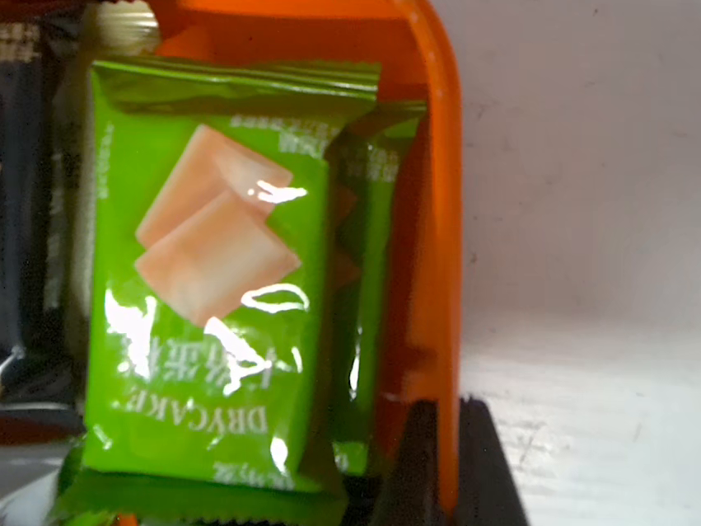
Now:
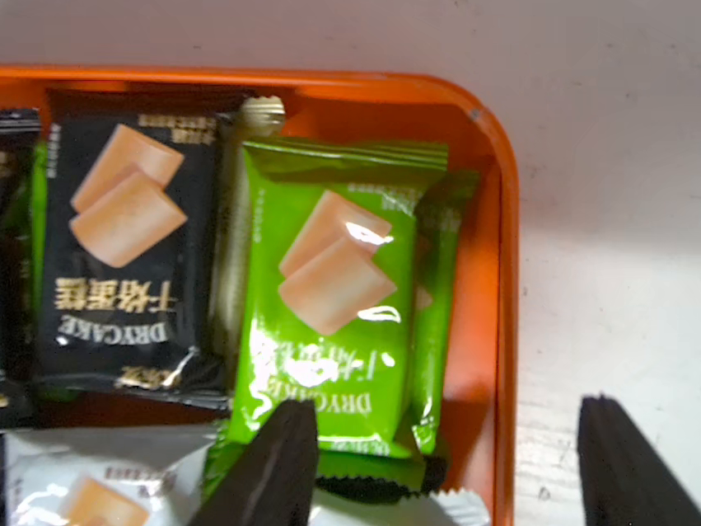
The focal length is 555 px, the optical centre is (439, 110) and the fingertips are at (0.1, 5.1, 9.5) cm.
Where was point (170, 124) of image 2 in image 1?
out of view
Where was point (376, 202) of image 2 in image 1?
[272, 142]
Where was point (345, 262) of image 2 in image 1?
[230, 227]
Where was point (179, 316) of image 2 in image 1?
out of view
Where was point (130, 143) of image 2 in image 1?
out of view
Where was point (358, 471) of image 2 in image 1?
[249, 514]
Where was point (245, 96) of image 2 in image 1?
out of view
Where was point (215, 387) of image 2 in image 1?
[56, 398]
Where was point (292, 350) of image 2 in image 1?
[158, 348]
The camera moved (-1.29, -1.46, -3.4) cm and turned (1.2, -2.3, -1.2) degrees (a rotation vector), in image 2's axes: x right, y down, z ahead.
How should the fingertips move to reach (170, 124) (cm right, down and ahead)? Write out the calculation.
In image 1: out of view, so can't triangulate
Estimated depth: about 14.0 cm
Right of the camera = (x - centre x) * depth / focal length = (170 - 439) * 14.0 / 555 = -6.8 cm
Down from the camera = (y - centre y) * depth / focal length = (124 - 110) * 14.0 / 555 = 0.4 cm
From the fingertips = (right, down, depth) - fingertips = (-6.8, 0.4, 14.0) - (0.1, 5.1, 9.5) = (-6.9, -4.7, 4.5) cm
Between the fingers? no
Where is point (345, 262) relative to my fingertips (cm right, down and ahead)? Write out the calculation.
In image 1: (230, 227)
Lens distortion: small
With the camera's turn undone = (230, 227) rotated by (-1.2, 2.3, 1.2) degrees = (252, 233)
Shift in x = 252 - 345 = -93 px
Pixels from centre = 252 - 439 = -187 px
Depth = (focal length * move right - pixels from centre * move ahead) / shift = (555 * (-1.29) - (-187) * (-3.4)) / (-93) = (-715.95 - 635.8) / (-93) = -1351.75 / (-93) = 14.5 cm
Right of the camera: about -2.4 cm
Down from the camera: about 3.7 cm
From the fingertips = (right, down, depth) - fingertips = (-2.4, 3.7, 14.5) - (0.1, 5.1, 9.5) = (-2.5, -1.4, 5.0) cm
Between the fingers? no
